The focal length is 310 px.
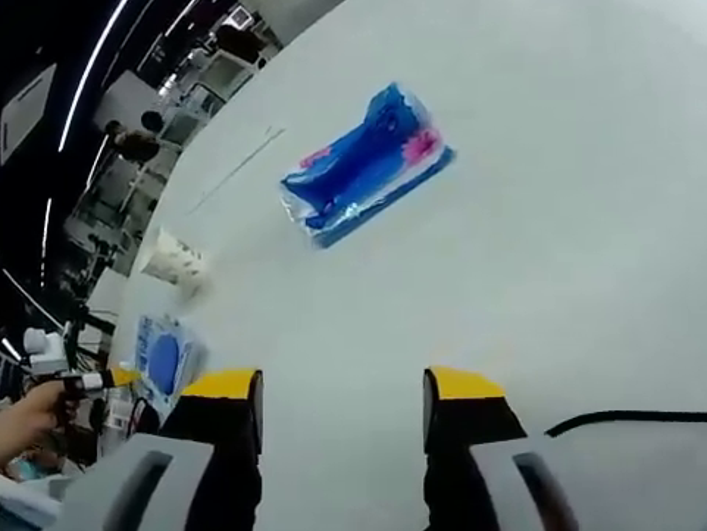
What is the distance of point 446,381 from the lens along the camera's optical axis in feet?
0.309

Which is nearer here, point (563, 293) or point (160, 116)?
point (563, 293)

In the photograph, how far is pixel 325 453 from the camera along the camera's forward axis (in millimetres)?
167

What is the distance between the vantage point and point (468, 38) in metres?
0.242

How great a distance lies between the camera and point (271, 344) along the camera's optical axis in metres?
0.241

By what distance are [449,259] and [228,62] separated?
9.022 feet

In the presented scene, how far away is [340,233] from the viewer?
9.45 inches

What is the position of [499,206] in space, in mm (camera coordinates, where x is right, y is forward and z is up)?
(85, 165, 32)

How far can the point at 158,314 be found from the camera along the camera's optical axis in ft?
1.505

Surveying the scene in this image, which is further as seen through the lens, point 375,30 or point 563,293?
point 375,30

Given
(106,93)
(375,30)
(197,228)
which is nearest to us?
(375,30)

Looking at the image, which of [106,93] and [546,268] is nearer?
[546,268]

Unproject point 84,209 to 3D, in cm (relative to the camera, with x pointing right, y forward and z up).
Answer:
(-476.9, 389.7, 84.1)

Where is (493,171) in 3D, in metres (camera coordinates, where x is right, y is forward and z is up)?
(0.089, 0.176, 0.057)

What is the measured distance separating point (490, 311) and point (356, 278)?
96 millimetres

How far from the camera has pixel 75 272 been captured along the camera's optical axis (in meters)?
3.837

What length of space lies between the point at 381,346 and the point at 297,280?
0.339 ft

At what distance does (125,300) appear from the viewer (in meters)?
0.710

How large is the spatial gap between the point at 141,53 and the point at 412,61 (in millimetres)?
6185

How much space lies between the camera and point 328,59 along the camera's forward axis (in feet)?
1.501

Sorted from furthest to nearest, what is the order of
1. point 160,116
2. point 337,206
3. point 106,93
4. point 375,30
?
1. point 106,93
2. point 160,116
3. point 375,30
4. point 337,206

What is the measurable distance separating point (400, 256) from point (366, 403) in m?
0.094

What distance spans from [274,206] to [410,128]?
18.0 centimetres
